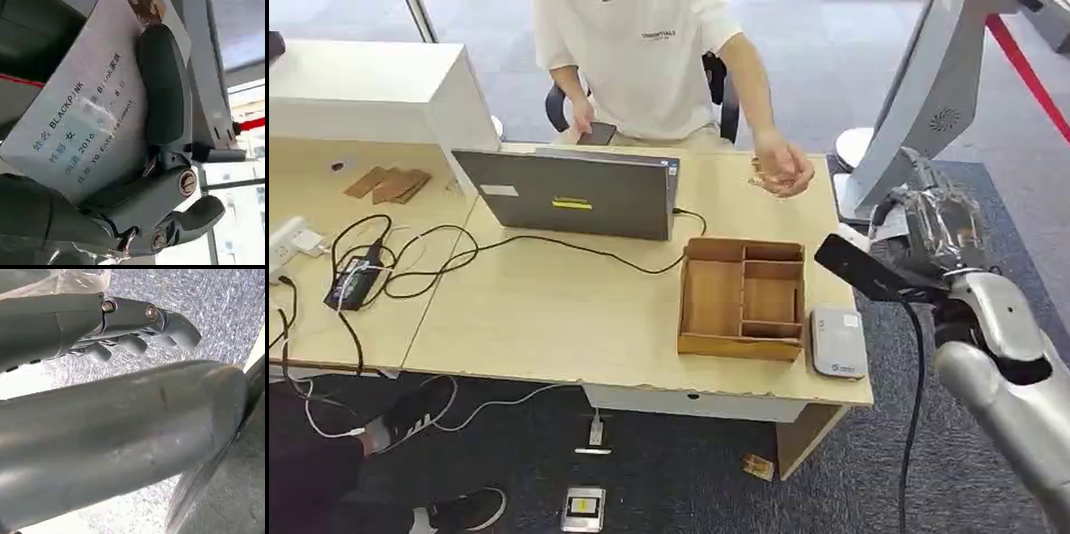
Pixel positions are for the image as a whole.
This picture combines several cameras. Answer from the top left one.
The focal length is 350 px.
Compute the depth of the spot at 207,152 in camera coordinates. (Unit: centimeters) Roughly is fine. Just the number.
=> 111
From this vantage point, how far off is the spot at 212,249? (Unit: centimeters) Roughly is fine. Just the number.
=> 342
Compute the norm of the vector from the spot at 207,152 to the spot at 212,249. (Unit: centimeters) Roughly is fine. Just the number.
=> 261
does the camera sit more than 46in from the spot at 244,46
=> yes
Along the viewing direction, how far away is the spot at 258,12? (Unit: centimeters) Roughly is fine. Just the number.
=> 230
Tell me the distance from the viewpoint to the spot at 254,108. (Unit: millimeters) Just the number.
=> 3370
